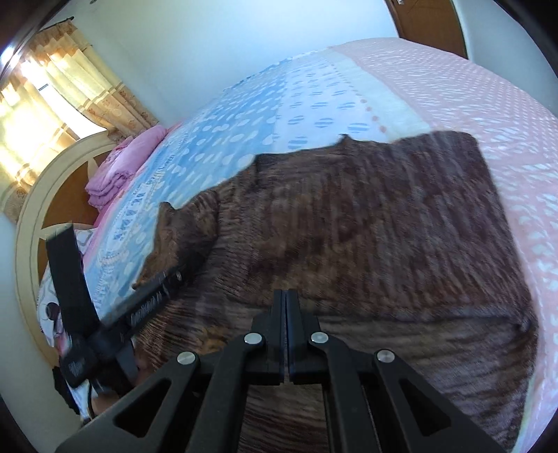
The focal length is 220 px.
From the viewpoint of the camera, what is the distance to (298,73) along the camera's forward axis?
1.784ft

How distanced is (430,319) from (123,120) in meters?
1.966

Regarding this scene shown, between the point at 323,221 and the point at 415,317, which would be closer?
the point at 415,317

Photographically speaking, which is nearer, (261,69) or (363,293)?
(363,293)

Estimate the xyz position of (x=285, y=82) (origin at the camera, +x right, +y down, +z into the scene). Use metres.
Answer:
(0.013, -0.484, 0.527)

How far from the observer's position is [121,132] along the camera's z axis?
3.745 feet

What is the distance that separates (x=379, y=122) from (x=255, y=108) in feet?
1.203

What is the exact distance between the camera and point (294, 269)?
0.164 metres

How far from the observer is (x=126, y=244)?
0.406 metres

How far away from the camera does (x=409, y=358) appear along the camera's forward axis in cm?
9.5

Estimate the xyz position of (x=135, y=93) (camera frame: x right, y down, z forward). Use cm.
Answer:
(-138.1, -138.8, 130.8)

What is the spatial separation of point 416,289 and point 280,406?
0.119 meters

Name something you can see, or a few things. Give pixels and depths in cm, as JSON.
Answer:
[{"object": "brown knitted sweater", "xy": [366, 223], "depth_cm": 15.2}]

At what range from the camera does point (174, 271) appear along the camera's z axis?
0.180 metres

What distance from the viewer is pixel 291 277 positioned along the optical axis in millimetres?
162

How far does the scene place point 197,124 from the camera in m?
0.684

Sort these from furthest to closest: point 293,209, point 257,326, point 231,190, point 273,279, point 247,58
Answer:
point 247,58, point 231,190, point 293,209, point 273,279, point 257,326

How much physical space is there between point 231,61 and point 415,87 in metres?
2.036
